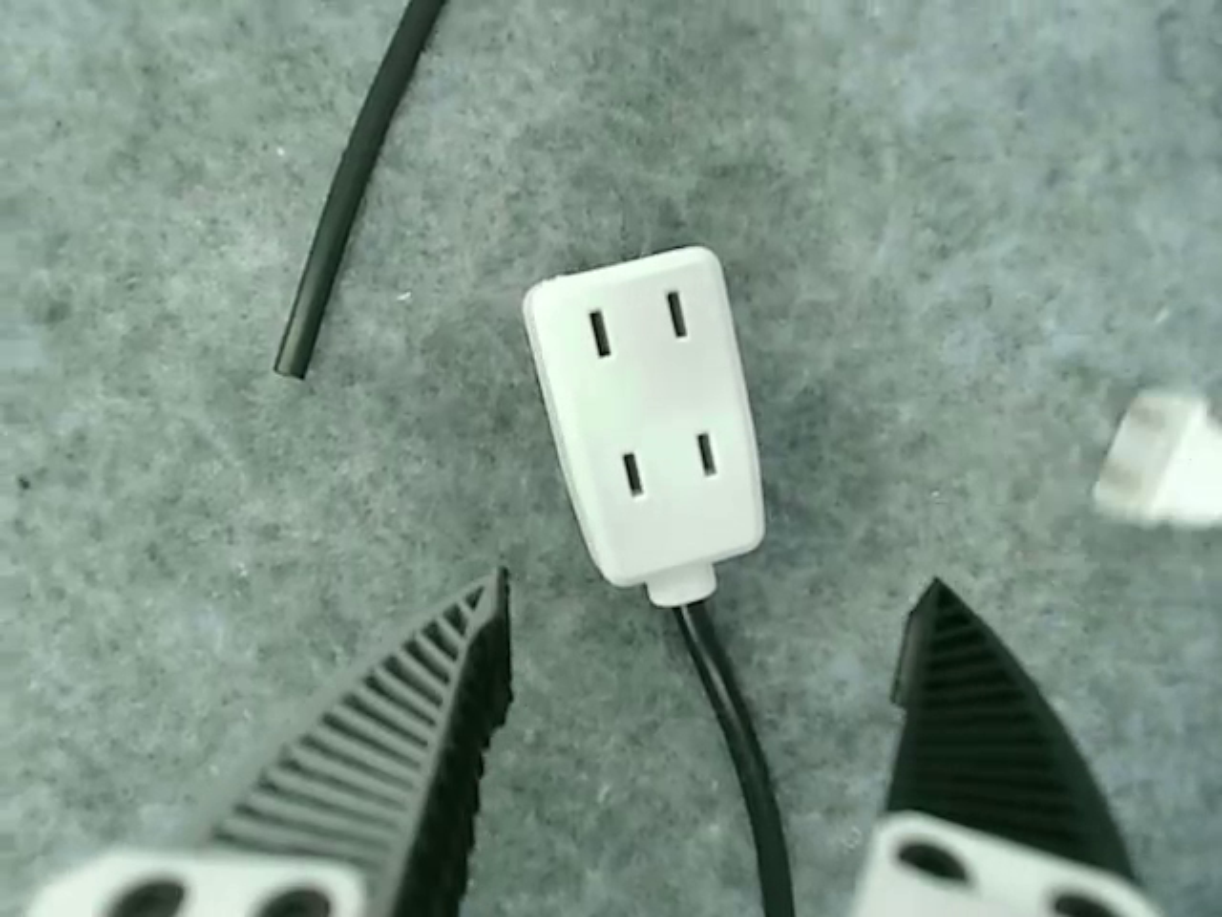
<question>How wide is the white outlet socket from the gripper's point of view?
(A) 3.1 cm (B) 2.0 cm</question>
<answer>A</answer>
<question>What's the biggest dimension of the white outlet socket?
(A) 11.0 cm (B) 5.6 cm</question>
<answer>B</answer>
